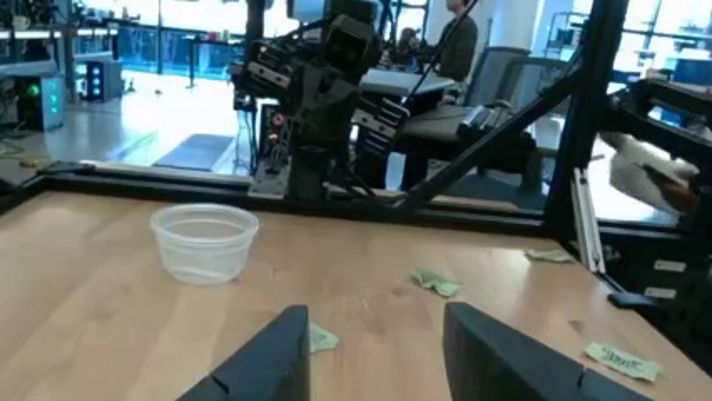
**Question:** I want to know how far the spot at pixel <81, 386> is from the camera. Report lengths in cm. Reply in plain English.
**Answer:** The estimated depth of the spot at pixel <81, 386> from the camera is 35.0 centimeters.

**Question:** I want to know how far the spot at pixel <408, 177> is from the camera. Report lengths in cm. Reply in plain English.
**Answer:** The estimated depth of the spot at pixel <408, 177> from the camera is 131.6 centimeters.

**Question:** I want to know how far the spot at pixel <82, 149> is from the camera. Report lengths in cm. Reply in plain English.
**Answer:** The estimated depth of the spot at pixel <82, 149> from the camera is 334.8 centimeters.

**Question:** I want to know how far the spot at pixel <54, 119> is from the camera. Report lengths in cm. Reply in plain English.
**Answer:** The estimated depth of the spot at pixel <54, 119> from the camera is 405.2 centimeters.

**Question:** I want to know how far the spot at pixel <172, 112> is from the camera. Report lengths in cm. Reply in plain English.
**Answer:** The estimated depth of the spot at pixel <172, 112> from the camera is 460.4 centimeters.

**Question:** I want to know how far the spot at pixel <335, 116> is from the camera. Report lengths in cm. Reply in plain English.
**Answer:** The estimated depth of the spot at pixel <335, 116> from the camera is 58.8 centimeters.

